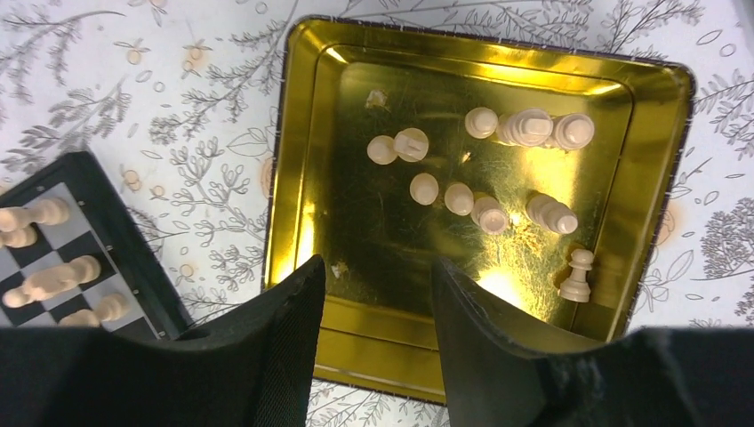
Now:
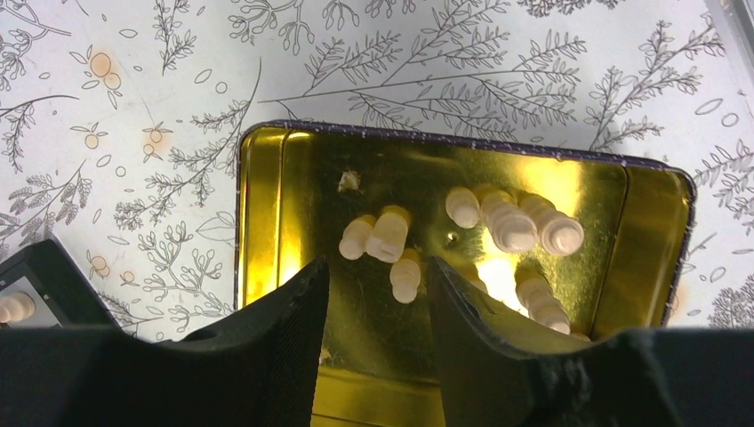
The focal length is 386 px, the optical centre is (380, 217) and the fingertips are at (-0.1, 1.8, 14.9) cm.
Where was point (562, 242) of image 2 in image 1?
[574, 134]
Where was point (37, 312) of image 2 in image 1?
[72, 219]
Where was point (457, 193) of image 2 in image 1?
[476, 110]
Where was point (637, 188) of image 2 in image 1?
[641, 102]
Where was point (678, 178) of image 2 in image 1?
[679, 77]
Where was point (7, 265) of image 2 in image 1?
[46, 172]
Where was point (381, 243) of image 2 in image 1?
[408, 139]
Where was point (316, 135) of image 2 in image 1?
[349, 54]
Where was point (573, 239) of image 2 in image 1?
[585, 131]
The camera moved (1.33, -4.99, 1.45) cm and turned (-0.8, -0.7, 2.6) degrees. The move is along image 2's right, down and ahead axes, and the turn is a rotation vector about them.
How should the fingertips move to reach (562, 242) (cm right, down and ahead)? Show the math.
In image 1: (574, 134)
Lens distortion: small
Corrected for the turn = (574, 134) rotated by (0.8, 0.7, -2.6) degrees = (576, 119)
Shift in y = 119 − 242 = -123 px
Pixels from centre = 119 − 217 = -98 px
Depth = (focal length × move down − pixels from centre × move ahead) ÷ shift = (386 × (-4.99) − (-98) × 1.45) ÷ (-123) = (-1926.14 − (-142.1)) ÷ (-123) = -1784.04 ÷ (-123) = 14.5 cm
Right of the camera = (x − centre x) × depth ÷ focal length = (562 − 380) × 14.5 ÷ 386 = 6.8 cm
Down from the camera = (y − centre y) × depth ÷ focal length = (242 − 217) × 14.5 ÷ 386 = 0.9 cm
From the fingertips = (right, down, depth) − fingertips = (6.8, 0.9, 14.5) − (-0.1, 1.8, 14.9) = (6.9, -0.9, -0.4) cm
Between the fingers? no
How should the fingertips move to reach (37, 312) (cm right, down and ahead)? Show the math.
In image 1: (72, 219)
Lens distortion: small
Corrected for the turn = (72, 219) rotated by (0.8, 0.7, -2.6) degrees = (80, 227)
Shift in y = 227 − 312 = -85 px
Pixels from centre = 227 − 217 = 10 px
Depth = (focal length × move down − pixels from centre × move ahead) ÷ shift = (386 × (-4.99) − 10 × 1.45) ÷ (-85) = (-1926.14 − 14.5) ÷ (-85) = -1940.64 ÷ (-85) = 22.8 cm
Right of the camera ≈ -20.6 cm
Down from the camera ≈ 5.7 cm
From the fingertips = (right, down, depth) − fingertips = (-20.6, 5.7, 22.8) − (-0.1, 1.8, 14.9) = (-20.5, 3.9, 7.9) cm
Between the fingers? no
